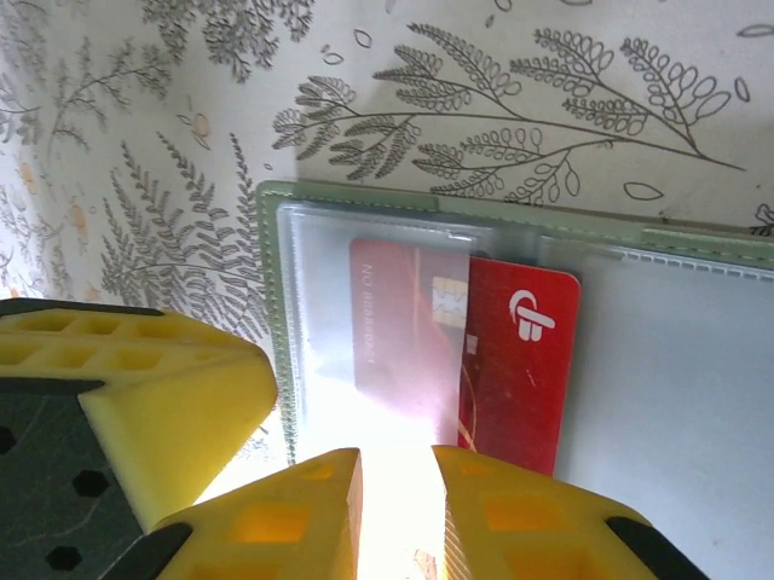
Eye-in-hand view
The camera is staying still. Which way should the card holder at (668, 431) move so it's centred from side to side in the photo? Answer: left
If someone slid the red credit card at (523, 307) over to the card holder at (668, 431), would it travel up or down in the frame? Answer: down
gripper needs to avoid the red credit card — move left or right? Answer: left
